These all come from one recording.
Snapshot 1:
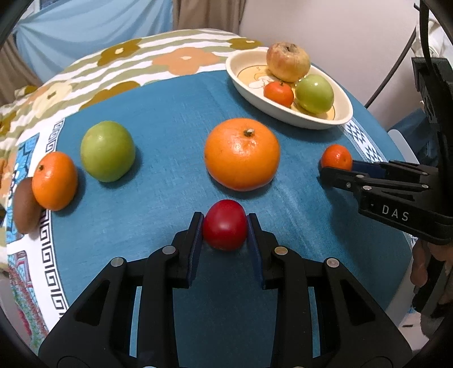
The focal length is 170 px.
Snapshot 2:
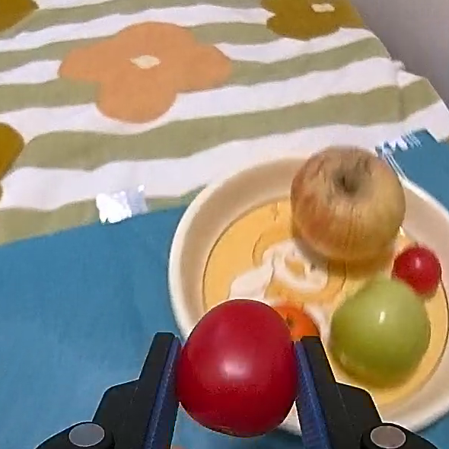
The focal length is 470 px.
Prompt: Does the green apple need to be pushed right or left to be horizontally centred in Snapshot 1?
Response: left

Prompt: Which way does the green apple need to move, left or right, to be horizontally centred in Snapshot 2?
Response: left

